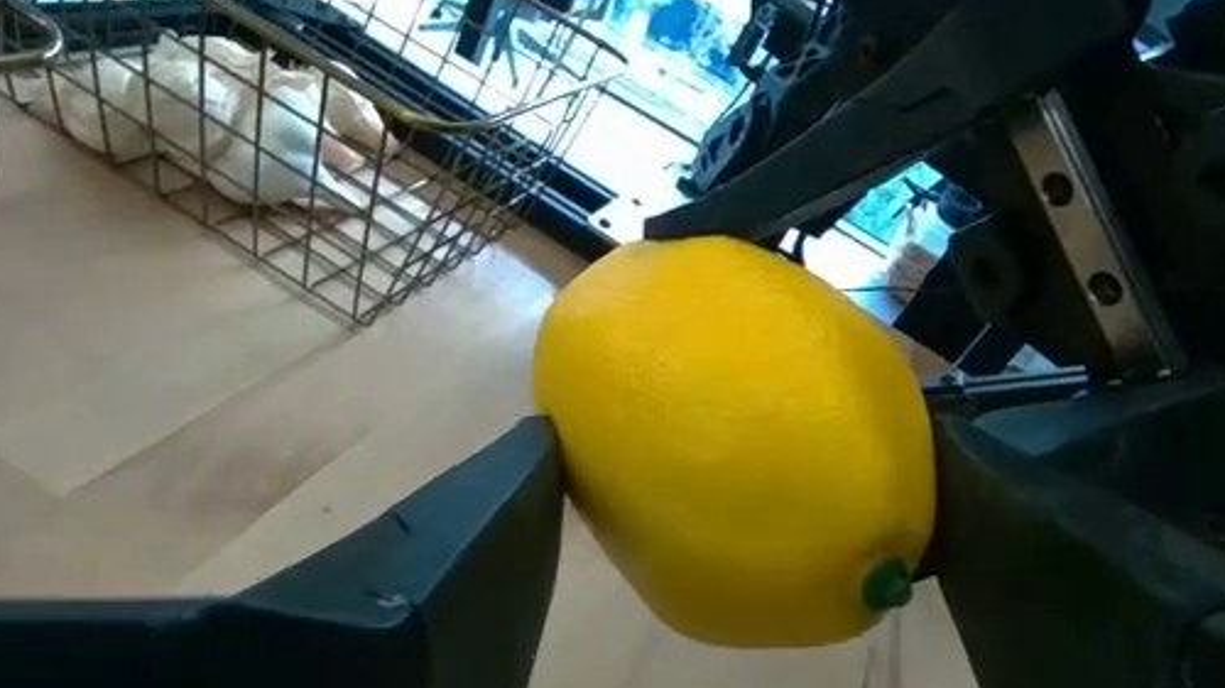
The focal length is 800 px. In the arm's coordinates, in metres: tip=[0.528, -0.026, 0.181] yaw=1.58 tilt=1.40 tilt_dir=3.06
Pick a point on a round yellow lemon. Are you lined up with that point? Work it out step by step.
Round yellow lemon: pixel (741, 439)
Where the gripper would land if it went straight down: (732, 462)
Error right in the picture ≈ -0.007 m
Error up in the picture ≈ -0.012 m (measured in the arm's xy plane; from this camera angle, the point appears above the landing spot)
Picture right, in the arm's axes = (cos(yaw), sin(yaw)) = (cos(1.58), sin(1.58)) = (-0.009, 1.000)
Picture up, in the arm's axes = (-sin(yaw), cos(yaw)) = (-1.000, -0.009)
Move = error right × picture right + error up × picture up = -0.007 × (-0.009, 1.000) + (-0.012) × (-1.000, -0.009) = (0.012, -0.007) m
New position = tip + move = (0.528, -0.026) + (0.012, -0.007) = (0.540, -0.033) m
Distance to move = √(0.012² + (-0.007)²) = 0.014 m
Lined up (within 0.02 m)? 0.014 < 0.02, so yes
